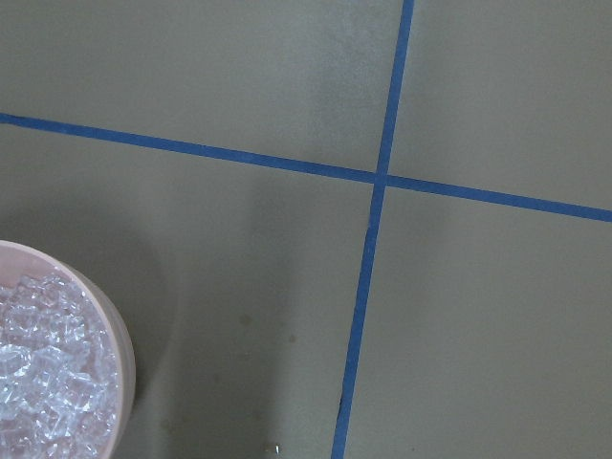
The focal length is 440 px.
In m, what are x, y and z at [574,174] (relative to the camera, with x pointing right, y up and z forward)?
(0.235, 0.047, 0.388)

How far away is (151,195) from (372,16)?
0.260 meters

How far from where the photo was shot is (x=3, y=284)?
0.351m

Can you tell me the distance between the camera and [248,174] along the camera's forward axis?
393mm

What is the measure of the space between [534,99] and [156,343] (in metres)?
0.395

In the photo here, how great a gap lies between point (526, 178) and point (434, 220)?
3.53 inches

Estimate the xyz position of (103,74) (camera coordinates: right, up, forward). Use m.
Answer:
(-0.188, 0.142, 0.407)

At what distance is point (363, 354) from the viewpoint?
37.2cm

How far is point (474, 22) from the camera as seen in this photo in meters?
0.408

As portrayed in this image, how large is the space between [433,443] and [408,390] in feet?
0.150

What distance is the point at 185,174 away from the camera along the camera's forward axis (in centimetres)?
39.4

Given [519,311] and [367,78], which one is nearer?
[519,311]

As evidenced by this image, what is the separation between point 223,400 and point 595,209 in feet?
1.174

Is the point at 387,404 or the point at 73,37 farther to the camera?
the point at 73,37

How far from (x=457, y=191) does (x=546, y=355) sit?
0.510 feet

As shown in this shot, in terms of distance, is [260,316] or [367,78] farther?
[367,78]

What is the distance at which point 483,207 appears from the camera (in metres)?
0.386

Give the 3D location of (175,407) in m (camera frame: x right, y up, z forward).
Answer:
(-0.110, -0.150, 0.369)

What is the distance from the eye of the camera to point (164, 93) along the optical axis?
1.325 ft

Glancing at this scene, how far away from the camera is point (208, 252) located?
38.5 cm

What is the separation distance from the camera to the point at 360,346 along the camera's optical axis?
0.373 meters
